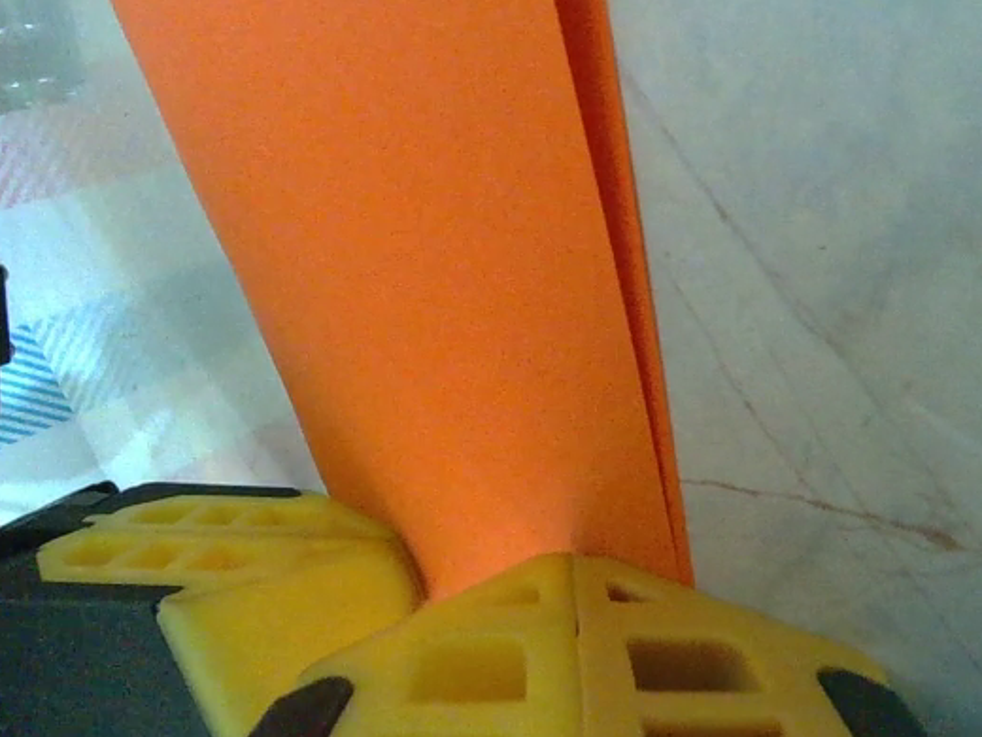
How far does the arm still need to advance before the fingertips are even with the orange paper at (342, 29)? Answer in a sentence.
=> Ignoring sideways offset, the orange paper at (342, 29) is ahead of the fingertips along the gripper's pointing direction by 0.9 centimetres.
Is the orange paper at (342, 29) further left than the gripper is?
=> Yes.
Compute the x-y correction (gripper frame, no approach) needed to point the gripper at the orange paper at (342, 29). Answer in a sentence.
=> To line the gripper up with the orange paper at (342, 29) in its own frame, it should move 2.4 centimetres to the left and 6.6 centimetres up.
